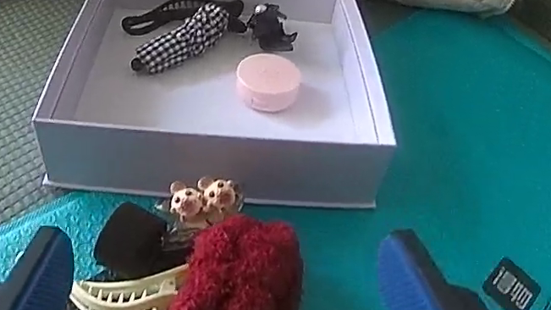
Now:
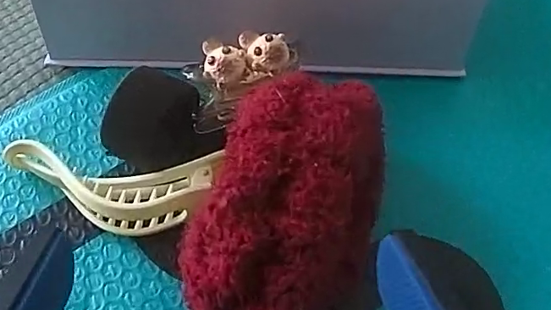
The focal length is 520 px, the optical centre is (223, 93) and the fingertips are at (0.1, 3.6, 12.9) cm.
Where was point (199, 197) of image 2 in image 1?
[166, 301]
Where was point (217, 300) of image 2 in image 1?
out of view
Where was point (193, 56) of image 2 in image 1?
[163, 189]
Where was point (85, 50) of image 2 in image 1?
[77, 177]
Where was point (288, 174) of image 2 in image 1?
[228, 293]
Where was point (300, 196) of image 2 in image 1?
[236, 308]
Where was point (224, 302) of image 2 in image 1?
out of view
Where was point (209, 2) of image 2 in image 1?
[176, 149]
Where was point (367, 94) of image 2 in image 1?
[288, 234]
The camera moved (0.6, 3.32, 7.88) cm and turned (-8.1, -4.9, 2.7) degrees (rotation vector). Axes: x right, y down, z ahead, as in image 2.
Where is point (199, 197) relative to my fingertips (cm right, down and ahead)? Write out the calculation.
Match in image 1: (166, 301)
Lens distortion: too large to triangulate
Depth by eye ~ 20.1 cm
Right of the camera = (x - centre x) * depth / focal length = (199 - 223) * 20.1 / 520 = -0.9 cm
Down from the camera = (y - centre y) * depth / focal length = (197 - 93) * 20.1 / 520 = 4.0 cm
From the fingertips = (right, down, depth) - fingertips = (-0.9, 4.0, 20.1) - (0.1, 3.6, 12.9) = (-1.0, 0.4, 7.2) cm
If I closed now, would that point be between the fingertips? no
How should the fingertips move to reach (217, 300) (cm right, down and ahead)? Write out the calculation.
Match in image 1: out of view, so can't triangulate
Depth by eye ~ 15.4 cm
Right of the camera ~ -0.2 cm
Down from the camera ~ 6.5 cm
From the fingertips = (right, down, depth) - fingertips = (-0.2, 6.5, 15.4) - (0.1, 3.6, 12.9) = (-0.3, 2.9, 2.5) cm
If I closed now, would that point be between the fingertips? no
